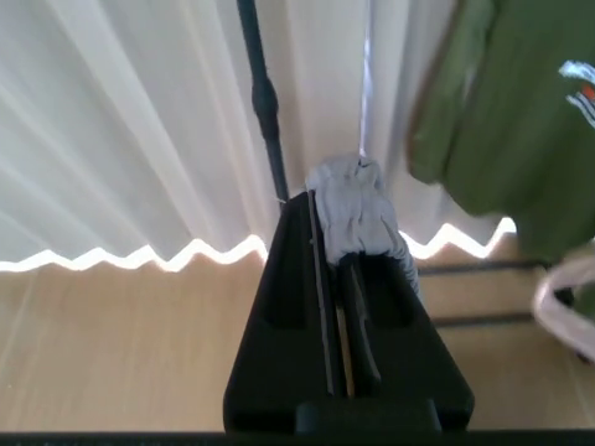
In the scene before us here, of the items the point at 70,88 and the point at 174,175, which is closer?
the point at 70,88

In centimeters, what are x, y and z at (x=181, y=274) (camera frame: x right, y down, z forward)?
(-40.7, 18.0, 142.7)

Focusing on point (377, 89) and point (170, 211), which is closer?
point (377, 89)

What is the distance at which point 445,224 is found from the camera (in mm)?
1238

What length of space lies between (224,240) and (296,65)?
0.672 meters

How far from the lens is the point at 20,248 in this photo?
139.4 cm

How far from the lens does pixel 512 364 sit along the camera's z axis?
1131 mm

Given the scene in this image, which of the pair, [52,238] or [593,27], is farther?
[52,238]

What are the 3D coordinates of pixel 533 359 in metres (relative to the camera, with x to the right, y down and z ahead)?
(0.650, 0.379, 1.133)

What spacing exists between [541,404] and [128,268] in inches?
52.93

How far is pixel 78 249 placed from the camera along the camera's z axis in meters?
1.411

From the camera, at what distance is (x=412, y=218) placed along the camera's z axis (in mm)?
1210

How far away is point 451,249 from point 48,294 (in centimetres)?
140.2

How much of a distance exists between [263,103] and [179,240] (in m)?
0.913

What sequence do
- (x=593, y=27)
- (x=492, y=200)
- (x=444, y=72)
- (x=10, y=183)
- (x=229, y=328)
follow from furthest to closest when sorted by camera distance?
(x=229, y=328), (x=10, y=183), (x=492, y=200), (x=444, y=72), (x=593, y=27)

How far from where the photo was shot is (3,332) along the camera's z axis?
1.394 m

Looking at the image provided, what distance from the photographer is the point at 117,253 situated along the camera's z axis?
1.426 metres

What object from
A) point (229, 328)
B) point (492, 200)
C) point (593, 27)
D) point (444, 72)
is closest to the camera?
point (593, 27)

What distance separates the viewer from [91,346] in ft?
4.366

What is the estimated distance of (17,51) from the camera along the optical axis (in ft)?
2.346

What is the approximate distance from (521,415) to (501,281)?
1.243 feet

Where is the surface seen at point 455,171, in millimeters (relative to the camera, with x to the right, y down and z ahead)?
(338, -111, 887)

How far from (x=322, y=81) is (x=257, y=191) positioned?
1.217 feet
